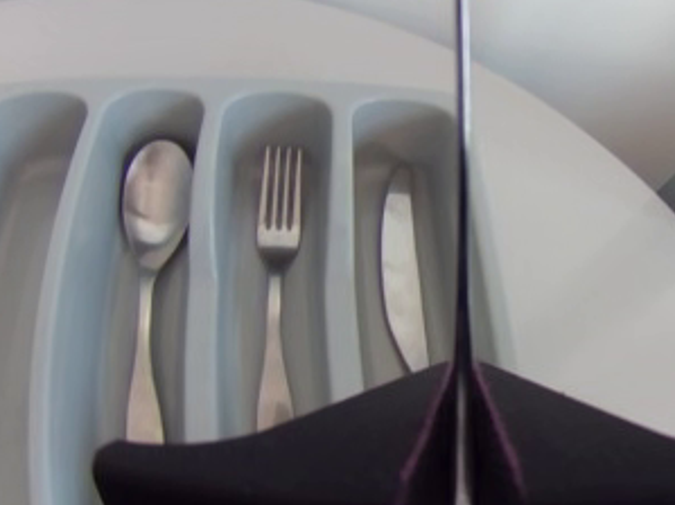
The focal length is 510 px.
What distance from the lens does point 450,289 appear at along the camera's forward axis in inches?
10.19

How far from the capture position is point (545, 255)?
0.289m

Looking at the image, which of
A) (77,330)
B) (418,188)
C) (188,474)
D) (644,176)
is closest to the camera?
(188,474)

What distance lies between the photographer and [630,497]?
0.118 feet

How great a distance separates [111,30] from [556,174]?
0.352m

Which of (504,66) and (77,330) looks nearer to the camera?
(77,330)

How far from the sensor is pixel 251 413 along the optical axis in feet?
0.737

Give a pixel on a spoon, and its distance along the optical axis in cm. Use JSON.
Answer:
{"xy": [154, 197], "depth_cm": 25.5}

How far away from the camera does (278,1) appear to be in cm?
38.2

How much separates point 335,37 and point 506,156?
15.8 centimetres

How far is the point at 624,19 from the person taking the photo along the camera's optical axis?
0.424m

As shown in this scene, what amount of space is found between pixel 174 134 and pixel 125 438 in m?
0.154

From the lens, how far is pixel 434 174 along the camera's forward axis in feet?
0.916

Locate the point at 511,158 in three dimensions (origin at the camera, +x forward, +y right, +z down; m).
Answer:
(0.324, 0.114, -0.063)

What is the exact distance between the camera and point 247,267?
0.263 m

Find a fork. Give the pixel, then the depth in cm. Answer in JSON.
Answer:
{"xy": [278, 197], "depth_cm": 27.5}

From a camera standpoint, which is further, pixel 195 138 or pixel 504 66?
pixel 504 66

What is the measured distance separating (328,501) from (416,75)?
35.1 cm

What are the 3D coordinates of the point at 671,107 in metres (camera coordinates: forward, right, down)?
(0.532, 0.415, -0.189)

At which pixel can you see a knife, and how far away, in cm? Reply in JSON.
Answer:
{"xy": [402, 264], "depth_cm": 27.3}
